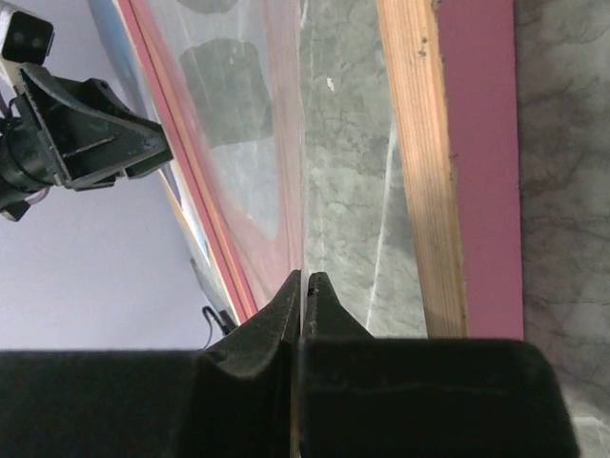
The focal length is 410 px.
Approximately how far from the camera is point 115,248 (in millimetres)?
786

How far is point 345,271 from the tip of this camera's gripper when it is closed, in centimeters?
4.9

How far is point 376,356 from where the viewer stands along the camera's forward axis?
0.107ft

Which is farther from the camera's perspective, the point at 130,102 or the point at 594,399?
the point at 130,102

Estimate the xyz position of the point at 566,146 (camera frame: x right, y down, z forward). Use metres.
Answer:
(0.051, -0.016, 0.077)

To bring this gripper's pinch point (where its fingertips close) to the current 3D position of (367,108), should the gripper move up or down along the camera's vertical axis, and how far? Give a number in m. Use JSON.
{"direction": "up", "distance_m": 0.056}

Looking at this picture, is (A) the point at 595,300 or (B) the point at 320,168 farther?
(B) the point at 320,168

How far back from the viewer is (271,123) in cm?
20.2

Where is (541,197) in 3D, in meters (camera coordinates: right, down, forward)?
(0.051, -0.007, 0.086)

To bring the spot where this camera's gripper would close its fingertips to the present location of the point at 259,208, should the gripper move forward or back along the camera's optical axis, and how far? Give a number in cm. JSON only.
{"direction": "forward", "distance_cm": 13.0}

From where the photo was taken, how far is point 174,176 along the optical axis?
547 millimetres

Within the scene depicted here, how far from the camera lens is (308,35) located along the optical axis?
14.2 cm

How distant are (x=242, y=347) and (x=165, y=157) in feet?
1.131

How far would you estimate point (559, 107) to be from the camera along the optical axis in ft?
0.247

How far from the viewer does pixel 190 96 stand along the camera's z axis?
32.1 cm

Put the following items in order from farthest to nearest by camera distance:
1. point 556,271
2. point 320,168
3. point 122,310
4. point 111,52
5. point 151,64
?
1. point 122,310
2. point 111,52
3. point 151,64
4. point 320,168
5. point 556,271

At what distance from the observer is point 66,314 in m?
0.775

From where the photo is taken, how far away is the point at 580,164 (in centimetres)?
7.6

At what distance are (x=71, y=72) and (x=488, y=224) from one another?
76.9 centimetres

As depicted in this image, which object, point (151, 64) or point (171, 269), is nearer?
point (151, 64)

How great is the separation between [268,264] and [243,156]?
9.4 centimetres

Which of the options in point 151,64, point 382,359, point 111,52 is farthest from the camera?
point 111,52

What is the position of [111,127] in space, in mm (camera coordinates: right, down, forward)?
(-160, -84, 349)

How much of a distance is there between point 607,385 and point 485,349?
83 mm

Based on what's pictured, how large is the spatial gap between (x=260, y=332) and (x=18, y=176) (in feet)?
1.285

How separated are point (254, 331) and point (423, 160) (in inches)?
1.96

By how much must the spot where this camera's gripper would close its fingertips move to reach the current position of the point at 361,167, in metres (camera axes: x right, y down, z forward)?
(0.018, -0.040, -0.003)
